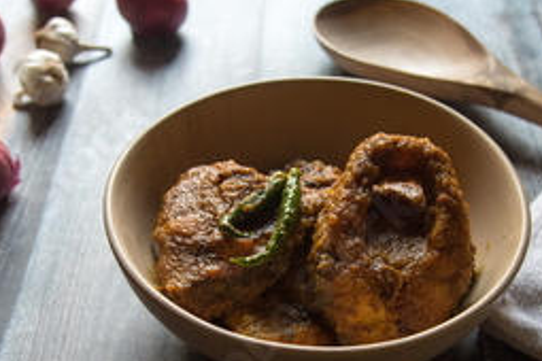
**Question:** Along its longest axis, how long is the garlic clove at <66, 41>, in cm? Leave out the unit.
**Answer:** 4.0

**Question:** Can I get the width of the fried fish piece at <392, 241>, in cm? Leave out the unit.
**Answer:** 5.9

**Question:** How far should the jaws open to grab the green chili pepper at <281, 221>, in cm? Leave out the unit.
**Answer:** 0.7

